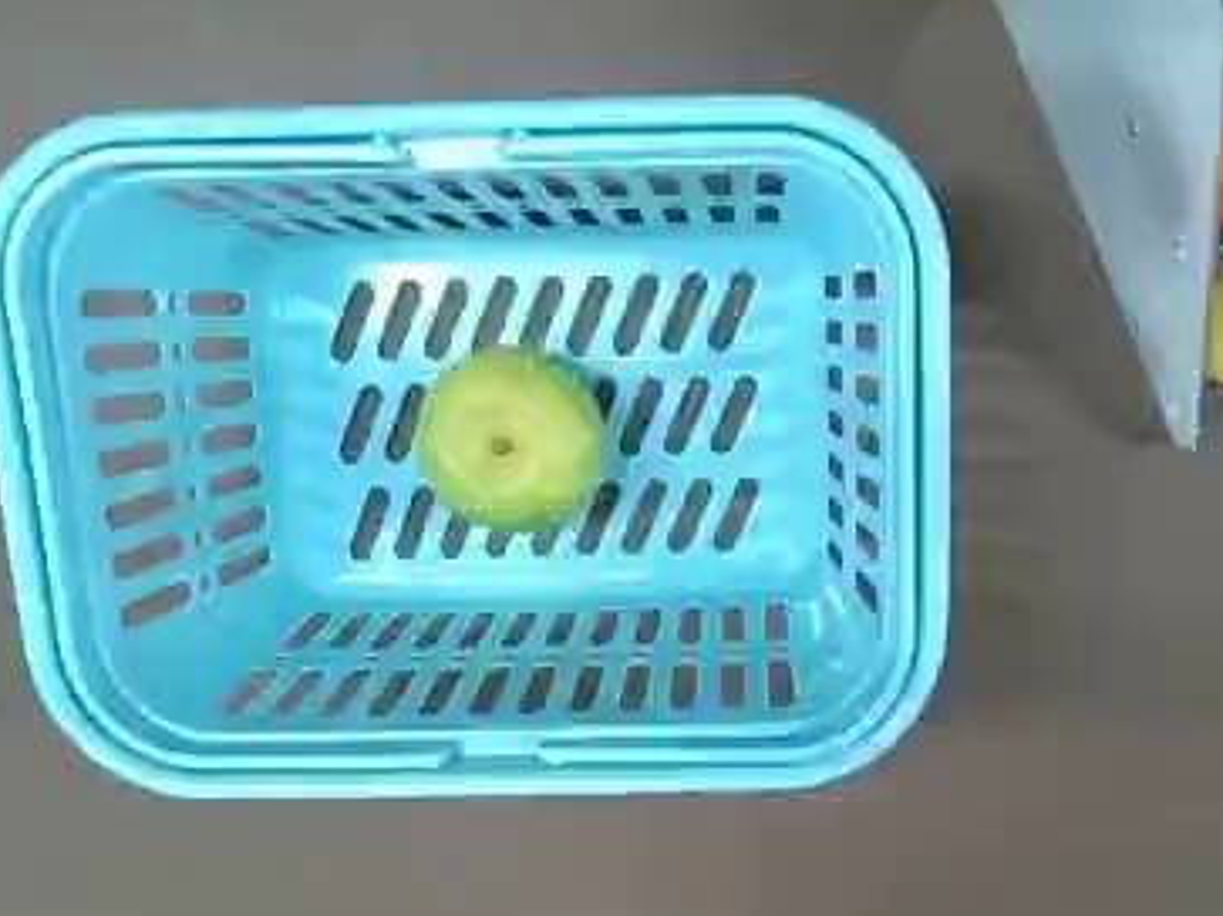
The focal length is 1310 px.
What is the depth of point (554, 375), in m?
0.559
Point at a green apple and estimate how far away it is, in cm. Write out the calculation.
Pixel: (513, 432)
Edges: (419, 439), (608, 439)
Apparent size = 608 - 419 = 189 px
True size ~ 8.0 cm
Distance from the camera = focal length * true size / apparent size = 1310 * 8.0 / 189 = 55.4 cm
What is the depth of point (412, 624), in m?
0.594
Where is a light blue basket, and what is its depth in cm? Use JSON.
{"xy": [220, 301], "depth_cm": 55.8}
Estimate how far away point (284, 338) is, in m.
0.602
